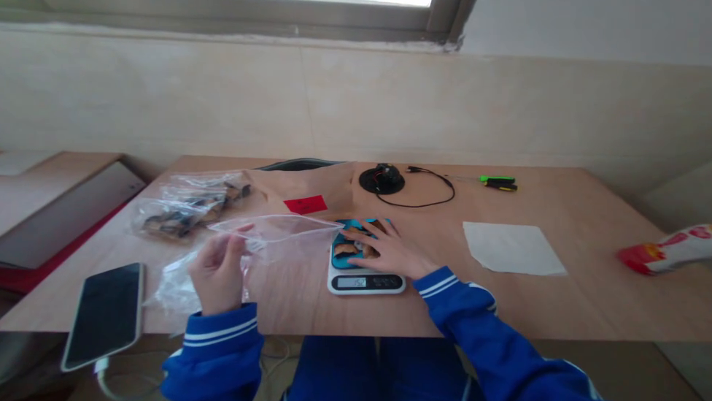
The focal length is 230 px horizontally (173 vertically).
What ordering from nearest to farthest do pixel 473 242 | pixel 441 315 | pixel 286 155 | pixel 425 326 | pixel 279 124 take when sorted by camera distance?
1. pixel 441 315
2. pixel 425 326
3. pixel 473 242
4. pixel 279 124
5. pixel 286 155

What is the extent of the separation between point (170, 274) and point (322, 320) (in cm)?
26.6

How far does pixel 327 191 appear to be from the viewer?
1.349ft

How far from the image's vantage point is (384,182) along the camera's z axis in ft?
1.96

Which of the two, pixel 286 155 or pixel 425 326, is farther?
pixel 286 155

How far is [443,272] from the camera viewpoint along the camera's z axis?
0.38m

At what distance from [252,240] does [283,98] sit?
1.430 ft

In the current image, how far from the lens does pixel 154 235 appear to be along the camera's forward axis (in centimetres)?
49.0

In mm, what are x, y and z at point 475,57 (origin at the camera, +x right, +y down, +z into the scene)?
(236, -375, 407)

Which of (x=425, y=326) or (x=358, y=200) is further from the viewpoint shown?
(x=358, y=200)

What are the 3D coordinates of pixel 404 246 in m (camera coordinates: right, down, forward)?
(0.085, 0.103, 0.420)

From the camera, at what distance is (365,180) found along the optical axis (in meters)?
0.62

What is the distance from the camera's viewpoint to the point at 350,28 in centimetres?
37.0

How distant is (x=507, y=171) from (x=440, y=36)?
1.566ft

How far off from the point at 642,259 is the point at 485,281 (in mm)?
294

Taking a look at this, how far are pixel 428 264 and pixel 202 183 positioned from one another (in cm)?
51.6

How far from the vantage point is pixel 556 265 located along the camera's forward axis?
1.538ft

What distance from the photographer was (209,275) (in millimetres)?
278

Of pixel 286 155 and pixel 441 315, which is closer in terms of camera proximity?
pixel 441 315

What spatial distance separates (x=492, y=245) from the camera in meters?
0.50

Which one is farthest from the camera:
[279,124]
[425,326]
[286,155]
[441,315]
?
[286,155]

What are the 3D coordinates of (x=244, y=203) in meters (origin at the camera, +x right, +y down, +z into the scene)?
(-0.260, 0.006, 0.558)

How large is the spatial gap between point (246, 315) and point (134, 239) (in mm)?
359
